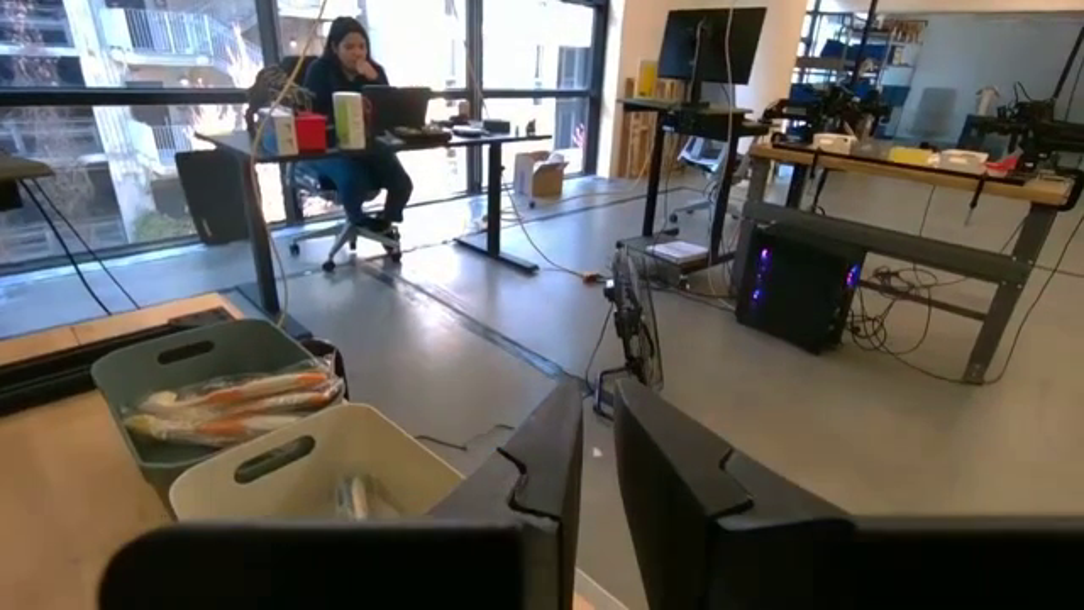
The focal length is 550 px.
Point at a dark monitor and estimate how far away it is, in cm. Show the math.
Position in the image: (695, 26)
Edge pixels: (663, 46), (756, 46)
Span in the image = 756 - 663 = 93 px
True span ~ 49.4 cm
Distance from the camera = focal length * true span / span in the image = 550 * 49.4 / 93 = 292.2 cm
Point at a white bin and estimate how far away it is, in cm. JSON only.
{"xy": [344, 443], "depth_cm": 41.9}
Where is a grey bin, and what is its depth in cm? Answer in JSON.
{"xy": [231, 348], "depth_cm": 53.5}
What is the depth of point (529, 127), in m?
3.269
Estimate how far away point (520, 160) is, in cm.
468.8
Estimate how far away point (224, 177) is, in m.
3.082
